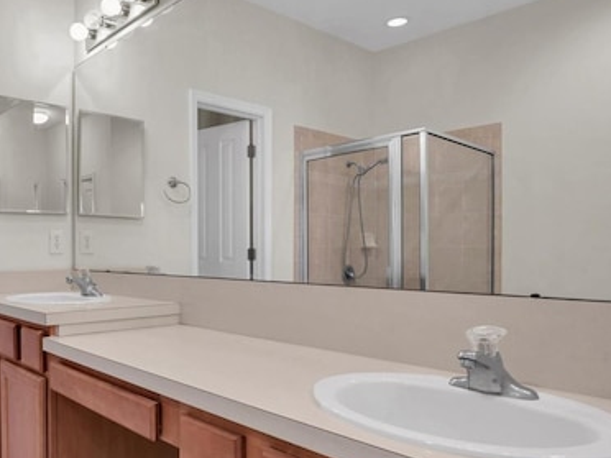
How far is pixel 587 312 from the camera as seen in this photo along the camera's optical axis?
1.09 metres

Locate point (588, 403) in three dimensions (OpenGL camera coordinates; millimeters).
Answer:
(486, -306, -1020)

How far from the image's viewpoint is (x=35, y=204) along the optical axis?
2406mm

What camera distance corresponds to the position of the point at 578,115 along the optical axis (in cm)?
111

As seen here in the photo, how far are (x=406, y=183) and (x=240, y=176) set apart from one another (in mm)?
624

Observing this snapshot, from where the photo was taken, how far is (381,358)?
53.1 inches

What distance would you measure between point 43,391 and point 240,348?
2.22 ft

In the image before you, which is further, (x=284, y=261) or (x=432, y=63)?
(x=284, y=261)

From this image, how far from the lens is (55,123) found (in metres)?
2.51

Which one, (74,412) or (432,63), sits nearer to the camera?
(432,63)

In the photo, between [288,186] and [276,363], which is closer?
[276,363]

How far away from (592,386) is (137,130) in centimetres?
184

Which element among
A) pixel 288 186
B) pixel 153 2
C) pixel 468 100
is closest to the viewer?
pixel 468 100

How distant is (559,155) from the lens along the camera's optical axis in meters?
1.13

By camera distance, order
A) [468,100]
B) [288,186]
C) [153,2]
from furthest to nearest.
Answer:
1. [153,2]
2. [288,186]
3. [468,100]

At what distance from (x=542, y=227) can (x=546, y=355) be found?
0.82ft

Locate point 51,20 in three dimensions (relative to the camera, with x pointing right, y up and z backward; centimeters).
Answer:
(-125, 103, -253)

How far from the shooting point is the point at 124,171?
2295 millimetres

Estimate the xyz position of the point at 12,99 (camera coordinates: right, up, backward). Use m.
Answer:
(-1.35, 0.60, -2.34)

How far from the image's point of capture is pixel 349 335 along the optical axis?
1419mm

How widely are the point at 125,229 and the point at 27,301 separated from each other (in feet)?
1.69

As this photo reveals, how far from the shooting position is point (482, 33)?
4.11ft

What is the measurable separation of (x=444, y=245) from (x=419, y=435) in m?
0.59
